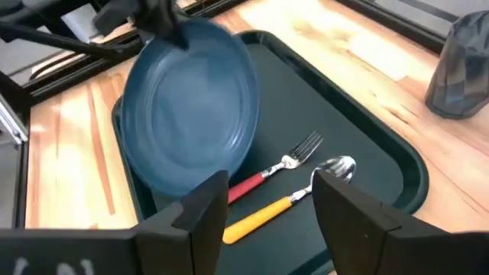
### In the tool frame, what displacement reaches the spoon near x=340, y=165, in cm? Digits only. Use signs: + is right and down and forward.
[10.9, 8.8, 18.9]

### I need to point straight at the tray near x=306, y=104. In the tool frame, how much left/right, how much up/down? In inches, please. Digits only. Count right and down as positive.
[3.4, 1.3]

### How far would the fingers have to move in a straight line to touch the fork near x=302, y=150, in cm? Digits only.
26.2

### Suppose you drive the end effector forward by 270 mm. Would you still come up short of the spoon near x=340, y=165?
No

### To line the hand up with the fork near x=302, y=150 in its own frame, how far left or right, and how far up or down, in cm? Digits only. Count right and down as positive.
[7.0, 8.7]

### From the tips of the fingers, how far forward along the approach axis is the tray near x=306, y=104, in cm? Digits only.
30.8

